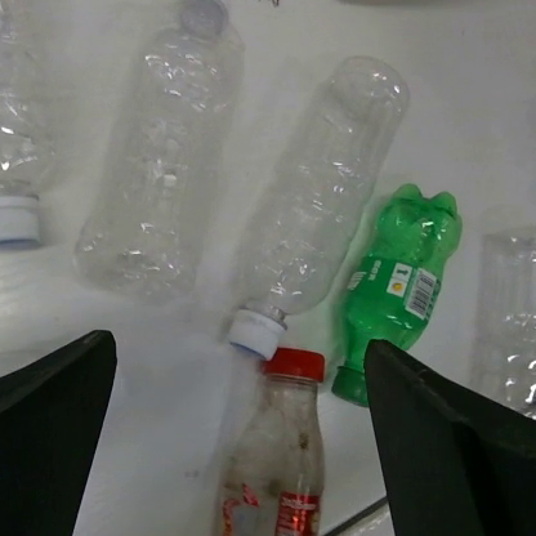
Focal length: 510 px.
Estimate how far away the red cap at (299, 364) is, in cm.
33.4
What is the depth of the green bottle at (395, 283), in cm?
35.8
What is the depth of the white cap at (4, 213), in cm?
25.0
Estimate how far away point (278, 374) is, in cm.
31.7
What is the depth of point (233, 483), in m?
0.310
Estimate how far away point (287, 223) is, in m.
0.355
